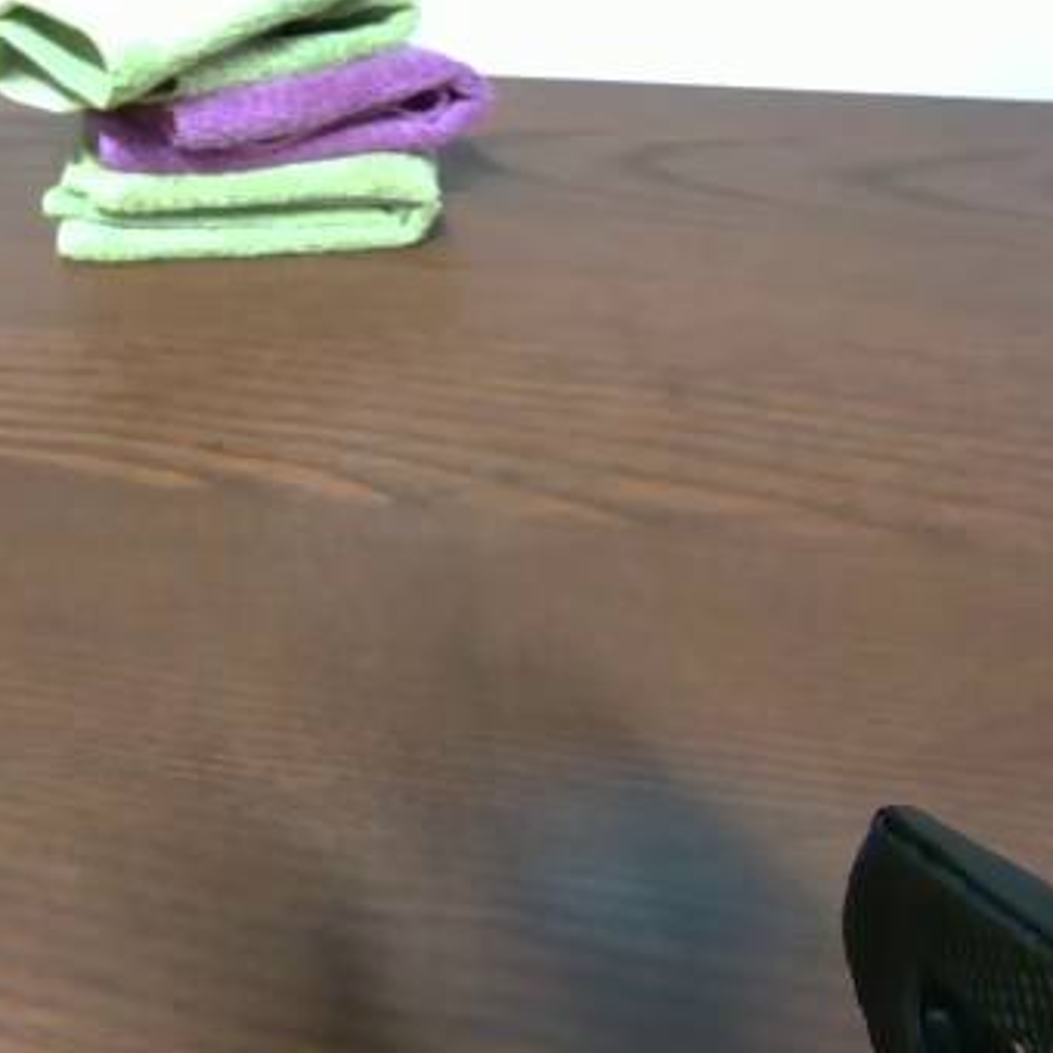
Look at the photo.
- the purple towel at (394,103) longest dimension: 6.4 inches
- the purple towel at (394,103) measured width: 1.2 inches
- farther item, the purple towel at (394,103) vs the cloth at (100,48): the purple towel
